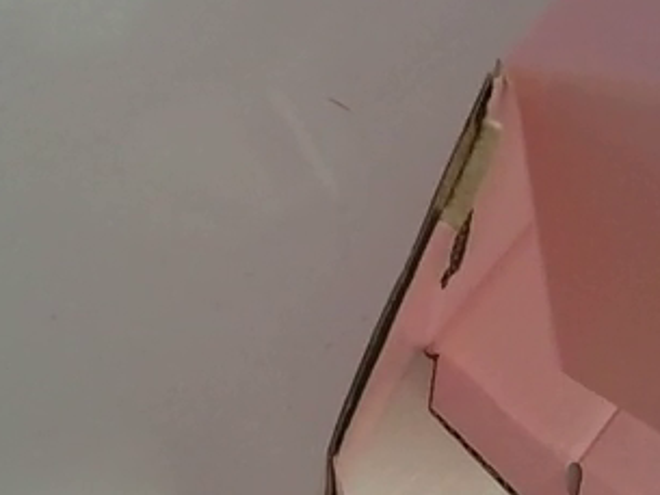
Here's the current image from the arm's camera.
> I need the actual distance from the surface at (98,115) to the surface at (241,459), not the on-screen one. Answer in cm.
7.5
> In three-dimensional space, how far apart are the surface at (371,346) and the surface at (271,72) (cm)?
6.2
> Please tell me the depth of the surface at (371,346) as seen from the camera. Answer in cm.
17.0
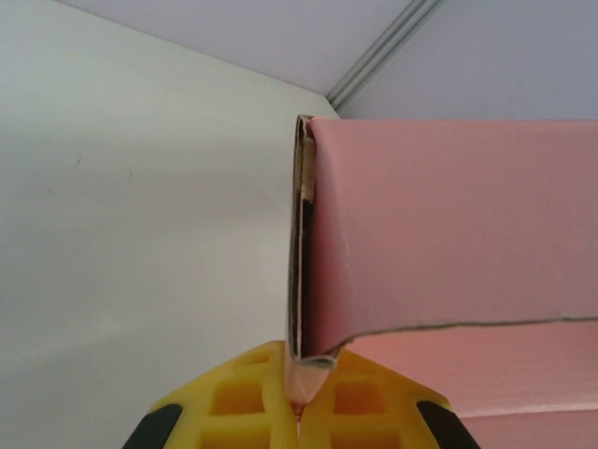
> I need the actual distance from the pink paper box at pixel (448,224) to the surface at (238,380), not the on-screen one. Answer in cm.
4.9
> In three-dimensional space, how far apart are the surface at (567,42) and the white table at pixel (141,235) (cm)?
64.6
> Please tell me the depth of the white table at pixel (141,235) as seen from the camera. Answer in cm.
27.8
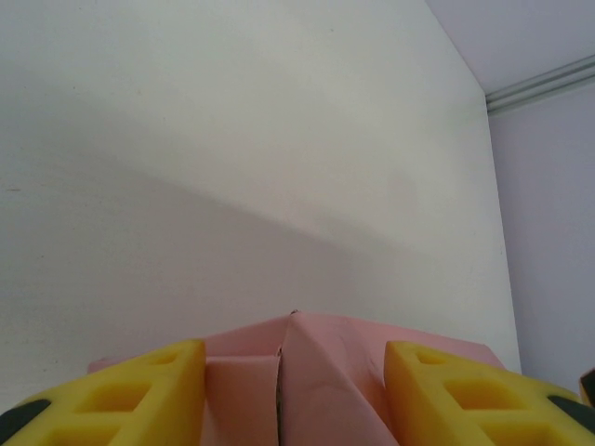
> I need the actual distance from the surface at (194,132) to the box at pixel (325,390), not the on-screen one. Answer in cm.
15.3
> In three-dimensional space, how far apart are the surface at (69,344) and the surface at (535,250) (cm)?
71.8
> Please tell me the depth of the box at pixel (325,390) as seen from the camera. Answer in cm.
8.2
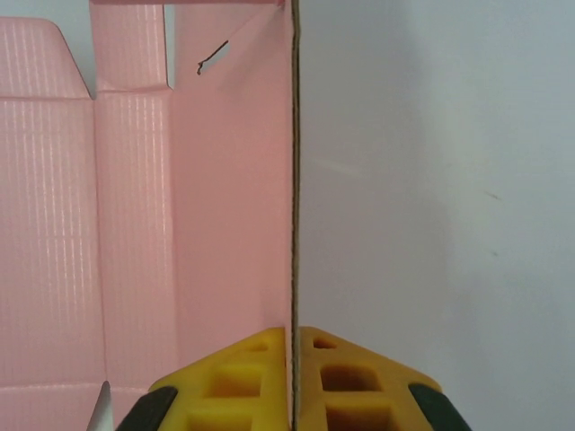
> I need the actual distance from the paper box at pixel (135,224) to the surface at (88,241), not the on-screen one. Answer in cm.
2.1
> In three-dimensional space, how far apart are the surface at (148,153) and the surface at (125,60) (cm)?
4.3
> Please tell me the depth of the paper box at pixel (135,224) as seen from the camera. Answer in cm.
15.4
